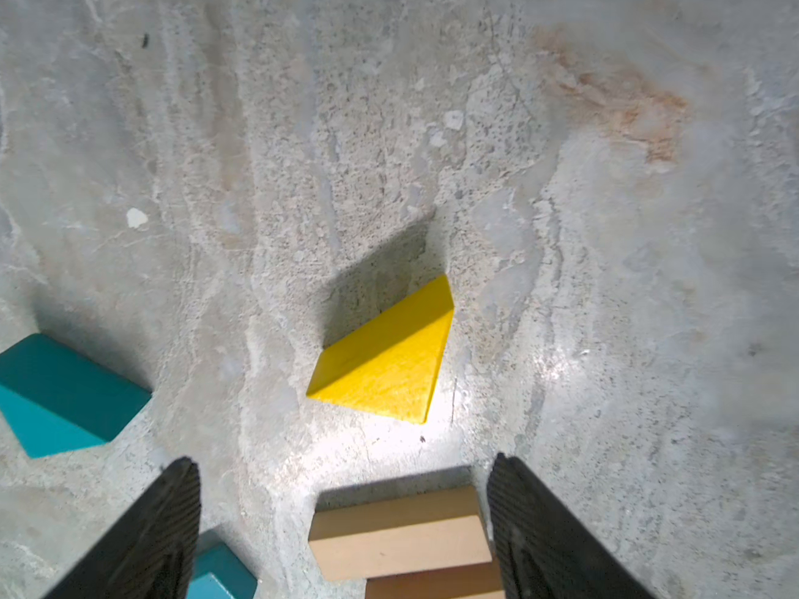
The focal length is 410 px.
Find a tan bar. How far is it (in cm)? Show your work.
Pixel: (418, 533)
Opposite edges: (391, 500), (404, 573)
Size in the image = sqrt((404 - 391)^2 + (573 - 500)^2) = 74 px
Actual size: about 3.1 cm
Distance from the camera = focal length * actual size / size in the image = 410 * 3.1 / 74 = 17.2 cm
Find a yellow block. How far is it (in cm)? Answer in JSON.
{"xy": [377, 369], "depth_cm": 13.2}
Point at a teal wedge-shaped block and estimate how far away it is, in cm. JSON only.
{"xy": [68, 402], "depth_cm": 16.2}
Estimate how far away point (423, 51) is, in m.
0.132
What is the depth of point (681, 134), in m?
0.131
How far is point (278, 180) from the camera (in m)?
0.149
